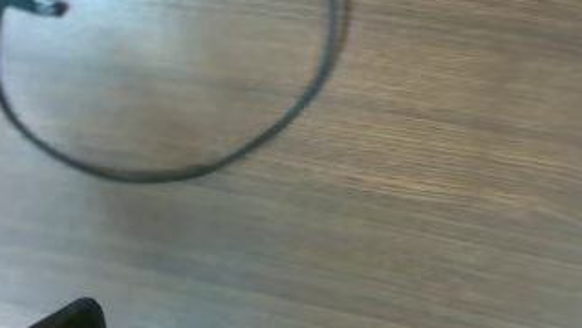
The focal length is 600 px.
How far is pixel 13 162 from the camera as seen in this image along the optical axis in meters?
0.439

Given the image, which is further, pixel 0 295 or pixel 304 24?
pixel 0 295

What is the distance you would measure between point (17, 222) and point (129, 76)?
135 mm

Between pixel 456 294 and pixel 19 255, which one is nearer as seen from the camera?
pixel 456 294

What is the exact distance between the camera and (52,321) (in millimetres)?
87

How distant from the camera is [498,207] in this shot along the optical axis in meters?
0.366

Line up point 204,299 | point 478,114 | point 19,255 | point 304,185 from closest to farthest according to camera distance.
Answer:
1. point 478,114
2. point 304,185
3. point 204,299
4. point 19,255

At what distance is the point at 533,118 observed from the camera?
0.352 meters

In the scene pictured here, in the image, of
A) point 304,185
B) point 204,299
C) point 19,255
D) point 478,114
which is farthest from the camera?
point 19,255

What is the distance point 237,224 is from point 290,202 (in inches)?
1.56

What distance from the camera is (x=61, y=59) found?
0.419 meters

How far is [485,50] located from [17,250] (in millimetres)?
351

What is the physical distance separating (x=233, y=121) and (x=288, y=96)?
0.041m

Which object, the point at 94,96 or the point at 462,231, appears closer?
the point at 462,231

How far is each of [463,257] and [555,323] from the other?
2.79 inches

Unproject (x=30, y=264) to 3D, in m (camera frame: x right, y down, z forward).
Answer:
(-0.182, 0.070, 0.448)

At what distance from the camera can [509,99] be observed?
35.4 cm

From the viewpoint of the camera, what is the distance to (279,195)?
0.398 meters

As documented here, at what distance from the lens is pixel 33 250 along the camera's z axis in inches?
17.53

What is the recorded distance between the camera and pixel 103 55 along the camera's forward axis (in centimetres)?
41.1

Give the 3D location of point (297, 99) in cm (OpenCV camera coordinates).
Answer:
(0.5, -4.2, 38.5)

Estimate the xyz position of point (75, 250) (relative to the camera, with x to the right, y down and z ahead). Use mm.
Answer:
(-148, 59, 438)

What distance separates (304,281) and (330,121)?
0.107 metres
